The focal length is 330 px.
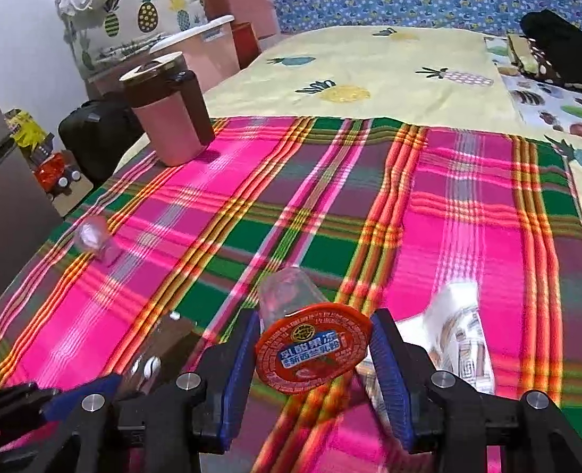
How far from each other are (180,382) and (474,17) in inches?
53.20

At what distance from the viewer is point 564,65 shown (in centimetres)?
55.0

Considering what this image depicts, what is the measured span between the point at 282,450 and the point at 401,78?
77.4cm

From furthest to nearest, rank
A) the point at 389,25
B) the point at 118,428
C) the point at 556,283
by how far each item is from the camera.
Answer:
the point at 389,25, the point at 556,283, the point at 118,428

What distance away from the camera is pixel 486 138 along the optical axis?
301 mm

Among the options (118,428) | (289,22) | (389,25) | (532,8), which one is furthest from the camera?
(289,22)

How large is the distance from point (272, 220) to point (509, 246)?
0.647 ft

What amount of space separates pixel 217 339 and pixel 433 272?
0.508 ft

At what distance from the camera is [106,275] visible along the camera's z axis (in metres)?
0.28

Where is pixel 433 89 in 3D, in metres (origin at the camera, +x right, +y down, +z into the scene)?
(0.305, -0.321, 0.613)

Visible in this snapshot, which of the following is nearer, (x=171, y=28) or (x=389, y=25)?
(x=171, y=28)

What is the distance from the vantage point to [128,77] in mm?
328

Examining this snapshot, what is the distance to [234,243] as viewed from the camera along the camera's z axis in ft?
0.91

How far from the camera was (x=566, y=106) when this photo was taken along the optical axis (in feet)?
1.62

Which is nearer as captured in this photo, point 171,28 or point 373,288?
point 373,288

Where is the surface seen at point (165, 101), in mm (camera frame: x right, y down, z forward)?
(-149, -157, 340)

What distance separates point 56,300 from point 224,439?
311 millimetres

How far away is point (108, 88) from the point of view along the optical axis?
98.3 cm

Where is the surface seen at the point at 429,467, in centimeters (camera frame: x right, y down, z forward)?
(6.8, 11.7, 12.4)

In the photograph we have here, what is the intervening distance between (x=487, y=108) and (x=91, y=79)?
1268 mm

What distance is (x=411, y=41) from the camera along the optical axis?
0.91m

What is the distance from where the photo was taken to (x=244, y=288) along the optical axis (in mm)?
239

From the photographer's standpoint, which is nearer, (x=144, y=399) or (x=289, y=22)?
(x=144, y=399)
